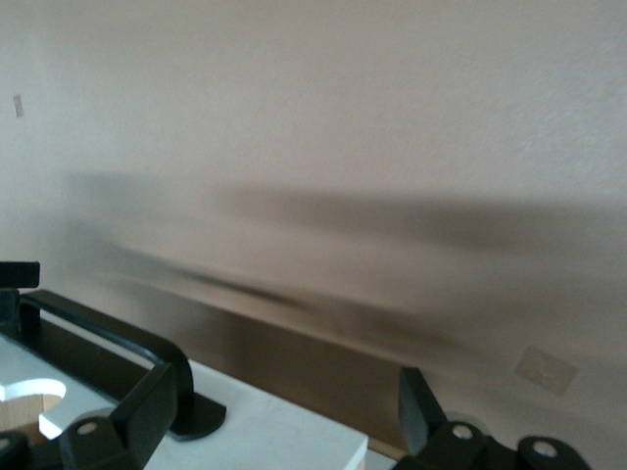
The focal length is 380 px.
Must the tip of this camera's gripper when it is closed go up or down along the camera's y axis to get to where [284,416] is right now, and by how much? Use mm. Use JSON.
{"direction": "down", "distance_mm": 36}

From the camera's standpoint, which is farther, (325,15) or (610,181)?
(325,15)

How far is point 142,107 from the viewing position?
0.39 metres

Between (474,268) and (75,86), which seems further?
(75,86)

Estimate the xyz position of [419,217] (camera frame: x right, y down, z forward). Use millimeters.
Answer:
(71, -13, 261)

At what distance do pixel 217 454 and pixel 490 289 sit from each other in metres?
0.19

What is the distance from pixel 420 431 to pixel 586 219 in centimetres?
17.0

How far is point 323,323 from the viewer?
0.32m

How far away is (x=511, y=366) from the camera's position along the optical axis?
245mm

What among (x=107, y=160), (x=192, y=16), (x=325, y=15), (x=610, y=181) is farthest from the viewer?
(x=107, y=160)

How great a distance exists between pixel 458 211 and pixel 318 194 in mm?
106

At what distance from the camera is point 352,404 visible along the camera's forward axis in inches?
12.35

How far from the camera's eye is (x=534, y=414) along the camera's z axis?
0.796ft

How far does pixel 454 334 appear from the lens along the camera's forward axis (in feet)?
0.86

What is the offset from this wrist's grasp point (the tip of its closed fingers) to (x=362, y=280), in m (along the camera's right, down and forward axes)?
(0.047, -0.026, 0.127)

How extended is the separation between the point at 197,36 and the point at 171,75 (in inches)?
1.85

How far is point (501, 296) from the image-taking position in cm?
24.2

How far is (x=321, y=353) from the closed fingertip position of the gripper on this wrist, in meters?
0.16

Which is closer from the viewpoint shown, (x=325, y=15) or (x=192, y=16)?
(x=325, y=15)

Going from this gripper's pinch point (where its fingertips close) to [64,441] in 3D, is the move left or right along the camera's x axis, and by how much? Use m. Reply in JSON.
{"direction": "left", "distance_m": 0.056}

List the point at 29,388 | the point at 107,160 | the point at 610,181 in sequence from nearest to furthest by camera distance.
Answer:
the point at 610,181
the point at 29,388
the point at 107,160

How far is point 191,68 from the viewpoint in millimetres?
349

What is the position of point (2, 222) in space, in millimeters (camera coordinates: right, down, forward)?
(-505, -22, 605)

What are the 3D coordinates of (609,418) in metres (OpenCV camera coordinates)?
(0.173, 0.107, 0.222)

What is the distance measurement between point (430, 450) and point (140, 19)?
43.9cm

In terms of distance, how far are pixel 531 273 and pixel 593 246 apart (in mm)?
35

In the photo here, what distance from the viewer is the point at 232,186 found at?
0.34 m
